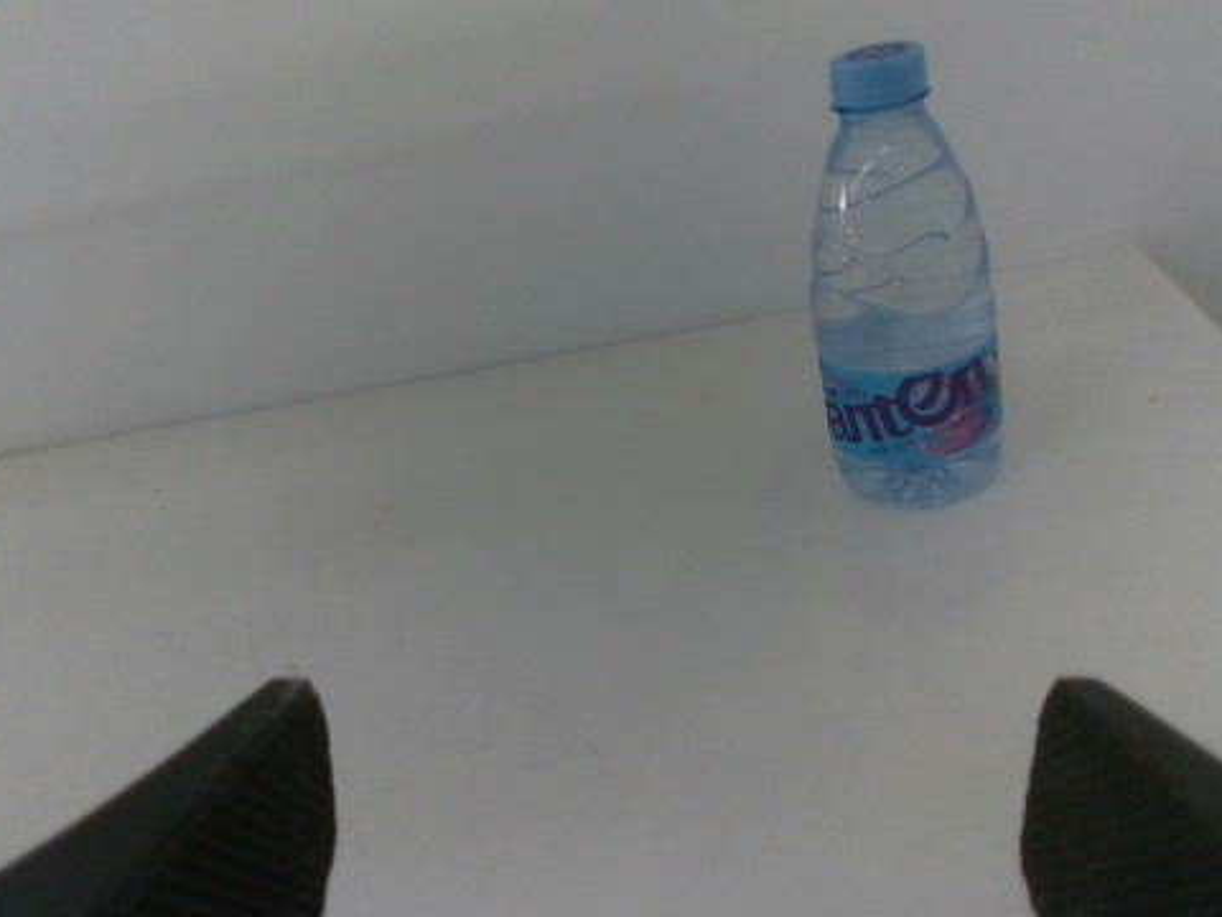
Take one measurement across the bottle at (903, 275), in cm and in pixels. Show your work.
Actual size ≈ 6.2 cm
Opposite edges: (810, 287), (990, 264)
Size in pixels = √((990 − 810)² + (287 − 264)²) = 181 px
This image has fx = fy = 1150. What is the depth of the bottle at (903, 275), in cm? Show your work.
Distance = focal length × actual size ÷ size in pixels = 1150 × 6.2 ÷ 181 = 39.4 cm
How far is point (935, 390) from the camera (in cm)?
40.8
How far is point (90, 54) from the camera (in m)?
0.577
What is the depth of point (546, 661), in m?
0.409
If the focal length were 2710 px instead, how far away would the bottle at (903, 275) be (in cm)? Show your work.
Distance = focal length × actual size ÷ size in pixels = 2710 × 6.2 ÷ 181 = 92.8 cm
